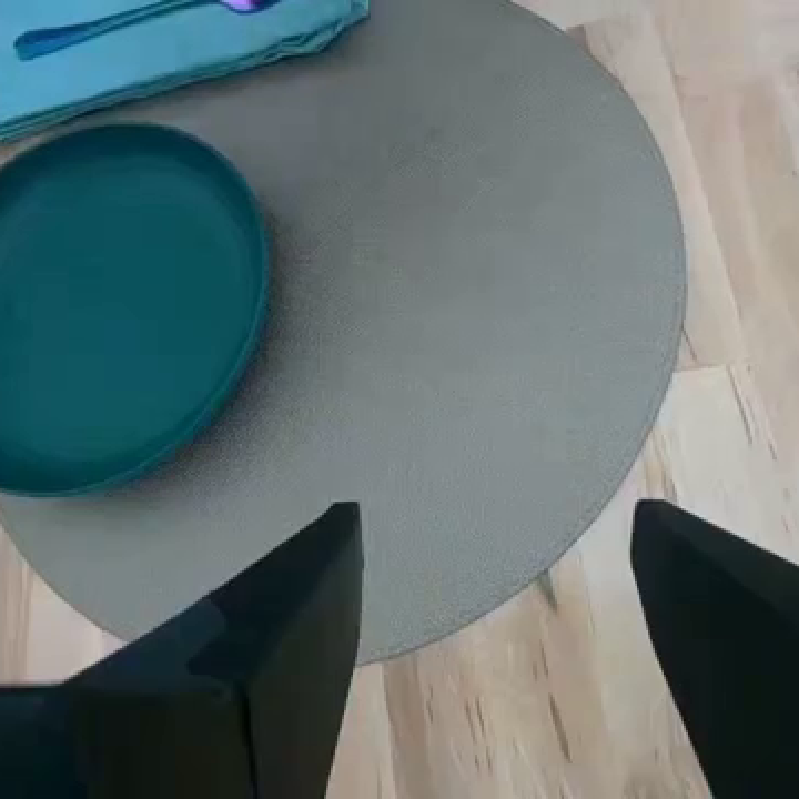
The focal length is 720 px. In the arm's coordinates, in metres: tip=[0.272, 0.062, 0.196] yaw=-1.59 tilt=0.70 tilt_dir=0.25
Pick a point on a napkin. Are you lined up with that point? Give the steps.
Napkin: pixel (205, 43)
Where the gripper would land if lowered vertically: (558, 599)
Error right in the picture ≈ -0.179 m
Error up in the picture ≈ 0.298 m
Picture right, in the arm's axes = (cos(yaw), sin(yaw)) = (cos(-1.59), sin(-1.59)) = (-0.019, -1.000)
Picture up, in the arm's axes = (-sin(yaw), cos(yaw)) = (1.000, -0.019)
Move = error right × picture right + error up × picture up = -0.179 × (-0.019, -1.000) + 0.298 × (1.000, -0.019) = (0.301, 0.173) m
Goal = tip + move = (0.272, 0.062) + (0.301, 0.173) = (0.573, 0.235) m
Distance to move = √(0.301² + 0.173²) = 0.347 m
Lined up (within 0.02 m)? 0.347 ≥ 0.02, so no
